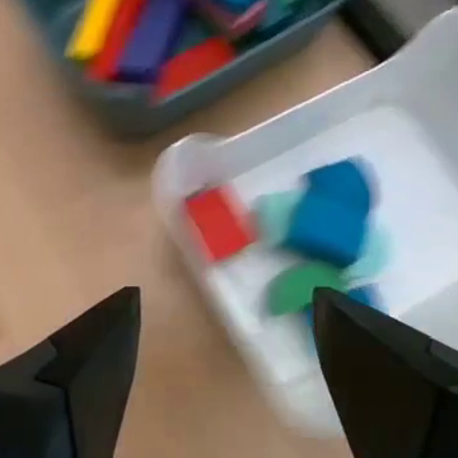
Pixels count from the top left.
[request] I need the width of the blue block near (328, 227).
[reply] 39 mm.
[request] Order the red block near (204, 57) and the blue block near (328, 227) by distance to the camera: which is closest?
[reply] The blue block.
[request] What's the z-distance of the green block near (291, 286) from the camera?
[reply] 224 mm.
